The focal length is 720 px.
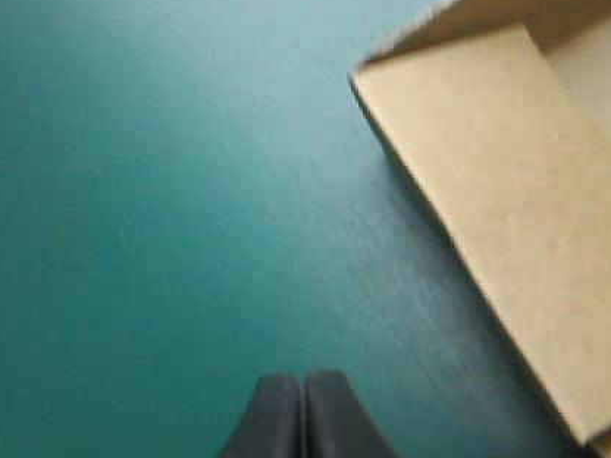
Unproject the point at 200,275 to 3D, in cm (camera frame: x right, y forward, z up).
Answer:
(-6.0, 41.5, -2.7)

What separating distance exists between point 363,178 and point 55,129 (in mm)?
200

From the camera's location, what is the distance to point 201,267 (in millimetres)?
416

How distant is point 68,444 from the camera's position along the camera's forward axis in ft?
1.343

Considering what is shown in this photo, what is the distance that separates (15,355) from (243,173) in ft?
0.565

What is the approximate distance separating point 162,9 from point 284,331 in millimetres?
220

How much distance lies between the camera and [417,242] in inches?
15.48

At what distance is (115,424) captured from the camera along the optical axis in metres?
0.406

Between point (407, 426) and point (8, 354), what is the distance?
0.237 m

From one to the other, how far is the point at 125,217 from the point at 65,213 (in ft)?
0.132

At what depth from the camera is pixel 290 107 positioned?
428 mm

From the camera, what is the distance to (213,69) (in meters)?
0.444

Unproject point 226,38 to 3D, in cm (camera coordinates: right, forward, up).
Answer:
(-4.8, 44.7, 11.7)

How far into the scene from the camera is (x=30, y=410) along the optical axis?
16.49 inches

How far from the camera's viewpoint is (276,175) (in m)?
0.420

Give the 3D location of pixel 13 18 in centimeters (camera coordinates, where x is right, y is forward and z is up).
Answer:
(-19.4, 48.4, 14.0)

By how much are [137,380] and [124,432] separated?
2.9 cm

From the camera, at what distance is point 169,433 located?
0.398 m
